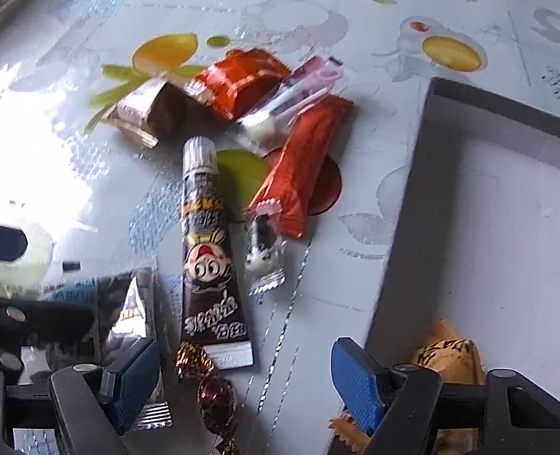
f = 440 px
Does the camera see point (346, 62) from a shorter distance than point (216, 281)? True or false?
false
depth from camera for point (453, 29)
In millimetres, please.
374 mm
Checking: how far is point (352, 206) from my camera right now? In millimetres, please.
258 mm
